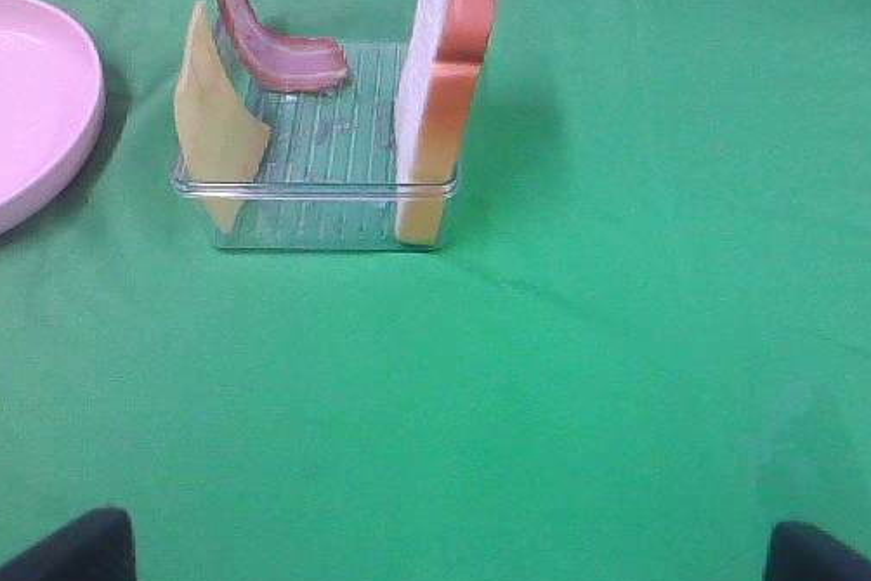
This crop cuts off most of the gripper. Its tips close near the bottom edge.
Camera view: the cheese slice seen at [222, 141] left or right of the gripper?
left

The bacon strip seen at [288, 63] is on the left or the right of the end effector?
left

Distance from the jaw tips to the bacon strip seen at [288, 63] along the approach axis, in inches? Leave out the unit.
17

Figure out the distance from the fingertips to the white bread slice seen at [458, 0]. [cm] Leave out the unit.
28

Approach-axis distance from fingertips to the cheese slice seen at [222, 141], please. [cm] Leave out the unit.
34

